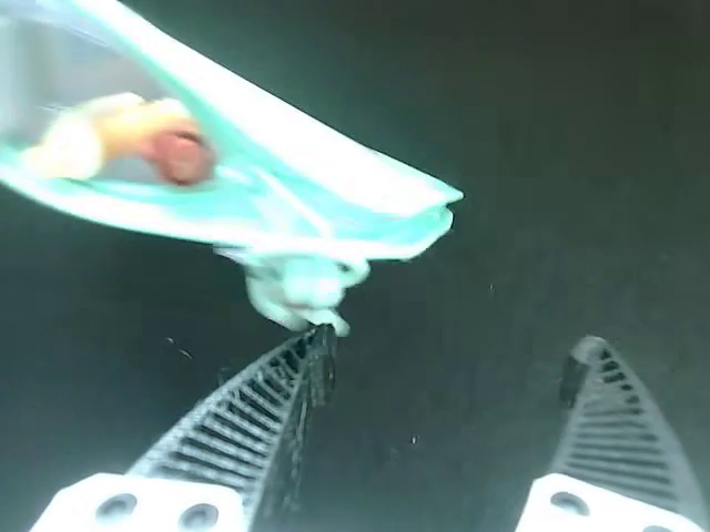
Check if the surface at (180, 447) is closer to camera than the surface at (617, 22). yes
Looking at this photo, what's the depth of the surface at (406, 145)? From where the picture was taken, the surface at (406, 145) is about 31.1 centimetres away.
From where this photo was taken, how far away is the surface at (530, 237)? The distance between the camera and the surface at (530, 237) comes out to 28.8 centimetres.
